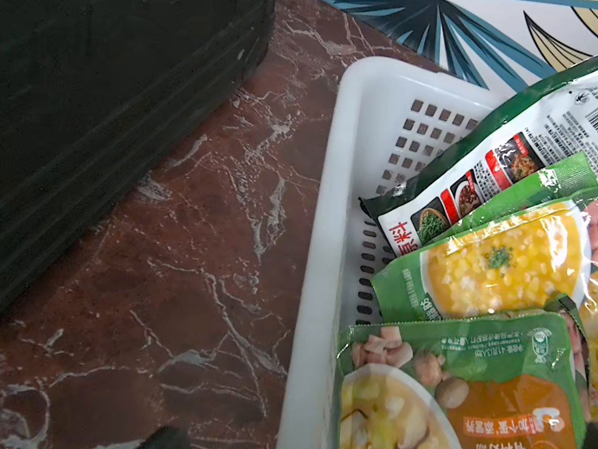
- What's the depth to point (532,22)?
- 401 mm
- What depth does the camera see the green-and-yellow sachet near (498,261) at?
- 224 mm
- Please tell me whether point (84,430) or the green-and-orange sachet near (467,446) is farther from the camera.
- Point (84,430)
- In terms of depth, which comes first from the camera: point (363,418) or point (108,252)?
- Point (363,418)
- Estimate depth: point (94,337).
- 248 mm
